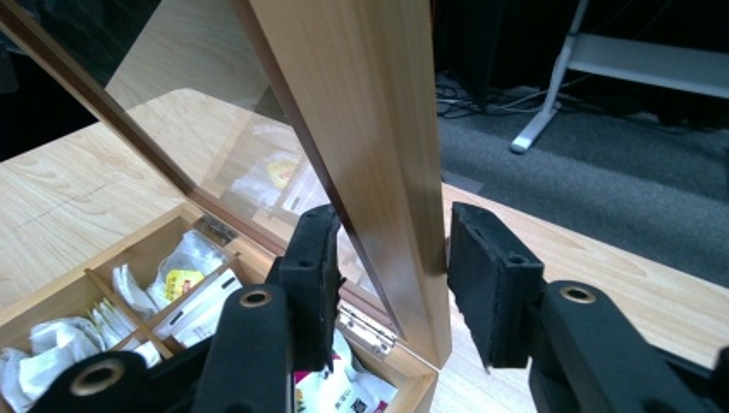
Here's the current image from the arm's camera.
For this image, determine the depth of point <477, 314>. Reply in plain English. From the lens, point <477, 314> is about 8 cm away.
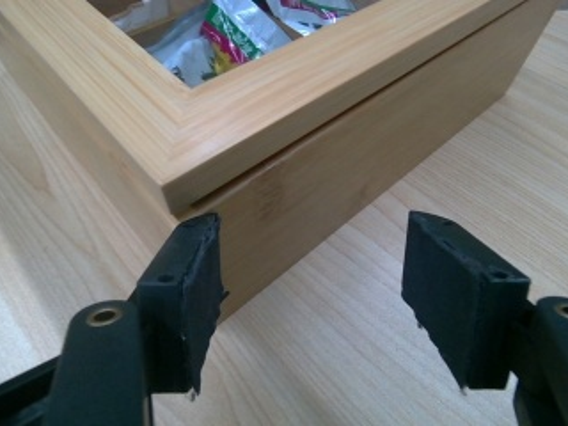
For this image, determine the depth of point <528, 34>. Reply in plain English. From the lens, point <528, 34> is about 20 cm away.
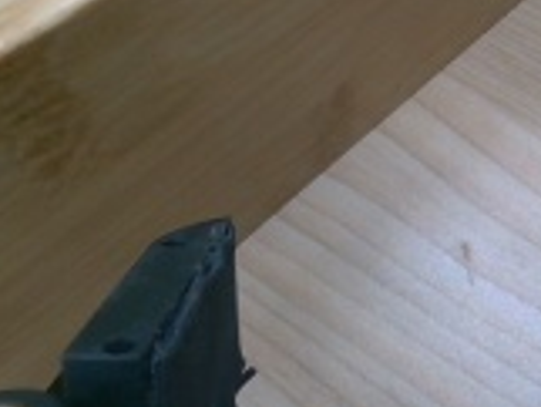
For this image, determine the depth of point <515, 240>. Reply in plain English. From the lens, point <515, 240> is about 15 cm away.
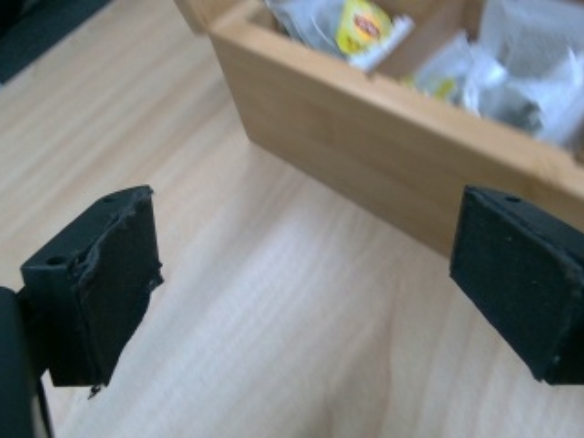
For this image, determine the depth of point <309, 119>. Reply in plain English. From the lens, point <309, 119> is about 17 cm away.
